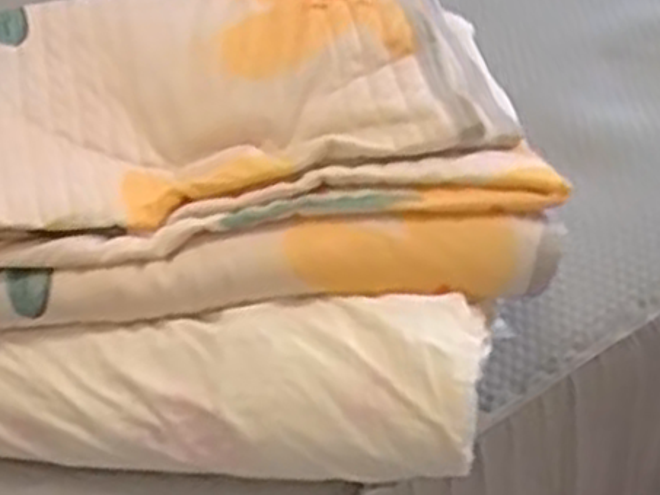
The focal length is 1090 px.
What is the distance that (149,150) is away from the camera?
0.865m

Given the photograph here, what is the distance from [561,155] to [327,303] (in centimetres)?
32.3

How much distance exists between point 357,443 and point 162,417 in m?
0.139

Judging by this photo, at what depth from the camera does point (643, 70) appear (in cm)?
109.3

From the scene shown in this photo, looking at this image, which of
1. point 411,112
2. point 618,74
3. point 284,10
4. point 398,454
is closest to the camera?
point 398,454

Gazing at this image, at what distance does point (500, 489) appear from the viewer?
96.5cm

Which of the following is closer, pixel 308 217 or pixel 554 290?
pixel 308 217

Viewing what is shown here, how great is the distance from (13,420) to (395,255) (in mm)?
307

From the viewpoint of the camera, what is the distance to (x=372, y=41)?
91.3cm

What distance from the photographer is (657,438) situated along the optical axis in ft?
3.568

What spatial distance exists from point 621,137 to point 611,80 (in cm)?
7.1

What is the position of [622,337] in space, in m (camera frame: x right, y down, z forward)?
(0.242, 0.074, 0.933)

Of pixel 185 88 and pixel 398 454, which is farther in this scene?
pixel 185 88

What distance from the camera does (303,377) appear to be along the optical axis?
763 millimetres

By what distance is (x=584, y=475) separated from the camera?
1.040 metres

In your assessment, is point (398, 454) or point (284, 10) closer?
point (398, 454)

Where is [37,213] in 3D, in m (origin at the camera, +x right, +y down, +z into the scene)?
(-0.215, -0.025, 0.786)

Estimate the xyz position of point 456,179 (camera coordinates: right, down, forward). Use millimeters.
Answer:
(94, -50, 819)

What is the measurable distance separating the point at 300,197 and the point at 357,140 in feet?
0.205

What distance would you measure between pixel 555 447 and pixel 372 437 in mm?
272

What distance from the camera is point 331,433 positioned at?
2.519 ft

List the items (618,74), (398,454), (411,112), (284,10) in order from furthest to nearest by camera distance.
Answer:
(618,74) > (284,10) > (411,112) > (398,454)

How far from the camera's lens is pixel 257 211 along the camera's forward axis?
2.662ft
